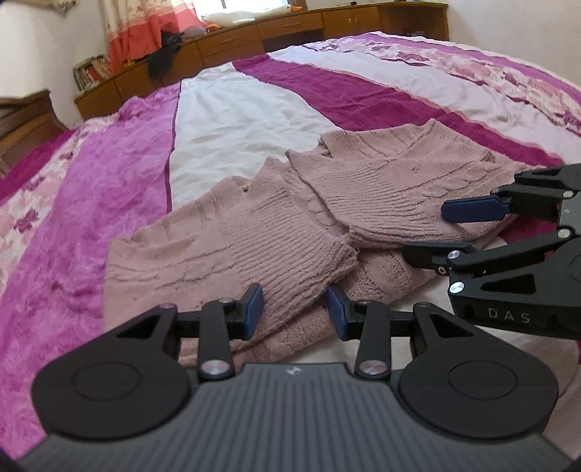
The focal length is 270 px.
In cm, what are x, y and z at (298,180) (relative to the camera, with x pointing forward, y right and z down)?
(26.8, 0.3, -4.3)

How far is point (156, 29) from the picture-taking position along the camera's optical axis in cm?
160.1

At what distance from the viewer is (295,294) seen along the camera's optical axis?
0.16 m

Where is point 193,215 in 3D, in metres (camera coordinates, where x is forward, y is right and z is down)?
(0.306, -0.121, -0.009)

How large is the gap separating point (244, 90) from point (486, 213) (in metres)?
0.72

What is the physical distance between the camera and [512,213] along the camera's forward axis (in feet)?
0.47

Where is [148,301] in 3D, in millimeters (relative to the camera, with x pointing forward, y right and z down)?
(184, -116, 62)

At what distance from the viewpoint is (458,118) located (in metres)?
0.35

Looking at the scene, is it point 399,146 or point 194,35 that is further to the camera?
point 194,35

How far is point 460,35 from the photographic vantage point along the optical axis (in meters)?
1.48

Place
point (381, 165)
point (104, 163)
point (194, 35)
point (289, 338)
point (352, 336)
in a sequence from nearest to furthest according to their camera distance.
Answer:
point (352, 336)
point (289, 338)
point (381, 165)
point (104, 163)
point (194, 35)

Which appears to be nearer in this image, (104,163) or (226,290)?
(226,290)

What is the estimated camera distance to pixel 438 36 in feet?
5.52

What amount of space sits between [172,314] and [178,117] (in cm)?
71.9

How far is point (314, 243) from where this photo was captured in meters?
0.18

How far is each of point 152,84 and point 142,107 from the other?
1.16m

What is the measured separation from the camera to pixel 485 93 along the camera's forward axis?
417mm

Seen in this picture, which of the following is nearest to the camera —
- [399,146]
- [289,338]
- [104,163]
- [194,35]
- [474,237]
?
[289,338]

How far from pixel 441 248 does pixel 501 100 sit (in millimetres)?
494

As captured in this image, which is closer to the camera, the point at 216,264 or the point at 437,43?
the point at 216,264

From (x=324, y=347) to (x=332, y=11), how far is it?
8.916ft

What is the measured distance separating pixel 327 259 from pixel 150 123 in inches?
31.83

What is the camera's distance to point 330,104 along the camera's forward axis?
0.48 metres
